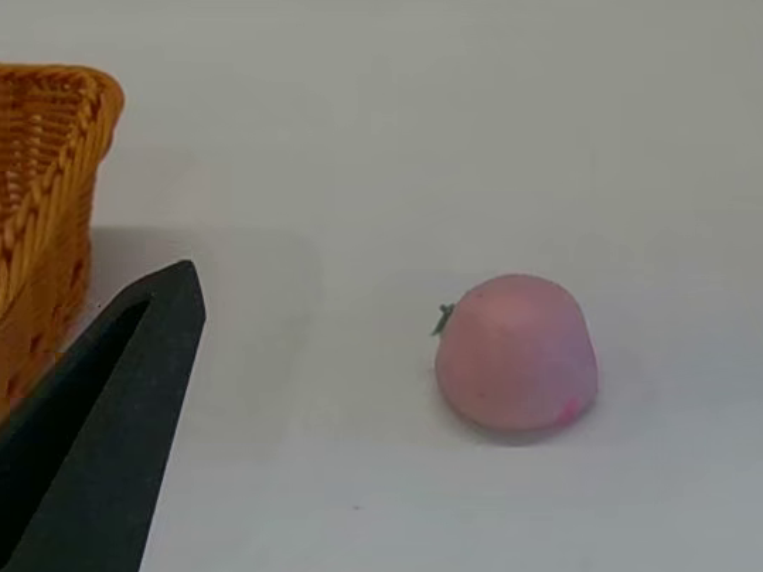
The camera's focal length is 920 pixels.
gripper opening for the peach at (515, 356) = 5 cm
